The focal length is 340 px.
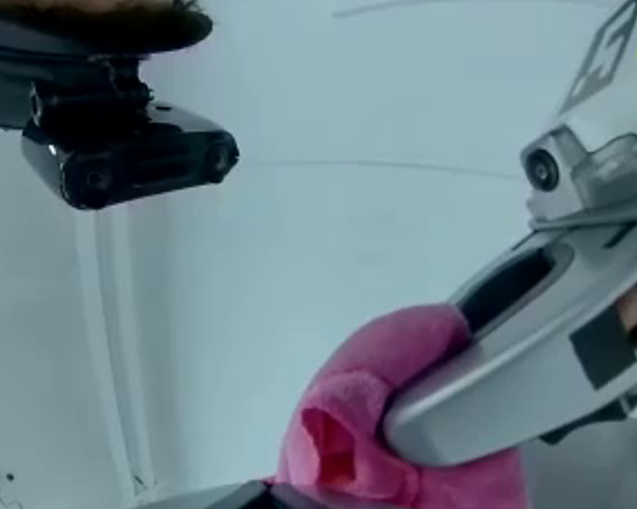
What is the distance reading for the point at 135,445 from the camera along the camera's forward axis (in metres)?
1.619

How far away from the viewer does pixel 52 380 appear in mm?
1583

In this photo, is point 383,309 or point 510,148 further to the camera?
point 383,309

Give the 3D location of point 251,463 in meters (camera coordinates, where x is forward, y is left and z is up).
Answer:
(1.584, 0.340, -1.138)

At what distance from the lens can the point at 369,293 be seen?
1118 mm

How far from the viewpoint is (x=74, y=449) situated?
1.682 metres

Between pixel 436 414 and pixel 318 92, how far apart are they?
3.875ft

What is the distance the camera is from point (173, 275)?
170.4cm

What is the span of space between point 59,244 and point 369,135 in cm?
175.0

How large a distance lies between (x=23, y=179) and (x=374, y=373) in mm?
2114

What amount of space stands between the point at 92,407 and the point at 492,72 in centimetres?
268.2

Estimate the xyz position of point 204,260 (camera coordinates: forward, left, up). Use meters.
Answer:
(1.545, 0.536, -0.016)

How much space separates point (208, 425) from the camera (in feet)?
5.706

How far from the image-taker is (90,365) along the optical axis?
181.4cm

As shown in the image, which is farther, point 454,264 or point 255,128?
point 255,128

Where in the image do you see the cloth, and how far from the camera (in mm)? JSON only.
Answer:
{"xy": [369, 418], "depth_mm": 101}

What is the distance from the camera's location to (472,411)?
8.8 cm

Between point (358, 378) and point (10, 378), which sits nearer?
point (358, 378)
